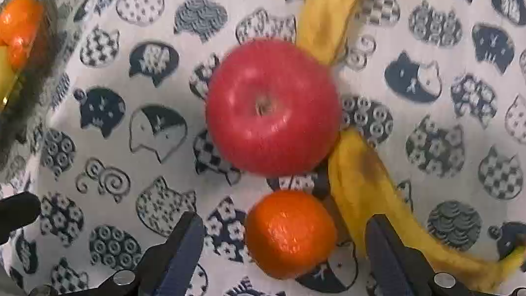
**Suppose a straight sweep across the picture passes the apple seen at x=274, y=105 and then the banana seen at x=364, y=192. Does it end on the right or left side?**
right

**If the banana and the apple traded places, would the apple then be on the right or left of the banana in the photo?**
right

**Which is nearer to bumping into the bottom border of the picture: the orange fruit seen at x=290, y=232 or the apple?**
the orange fruit

